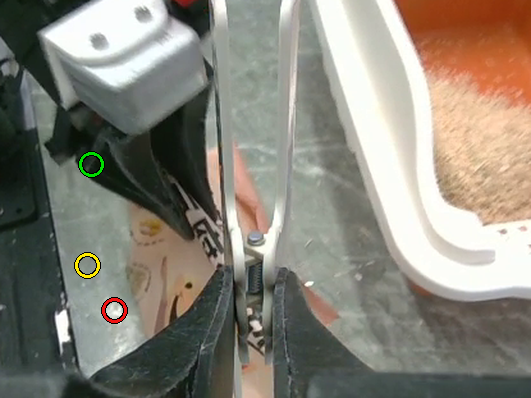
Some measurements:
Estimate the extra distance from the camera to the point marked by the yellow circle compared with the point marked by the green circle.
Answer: The point marked by the yellow circle is farther by 17 centimetres.
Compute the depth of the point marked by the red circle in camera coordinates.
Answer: 45 centimetres or so.
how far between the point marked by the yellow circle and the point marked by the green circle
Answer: Approximately 20 centimetres.
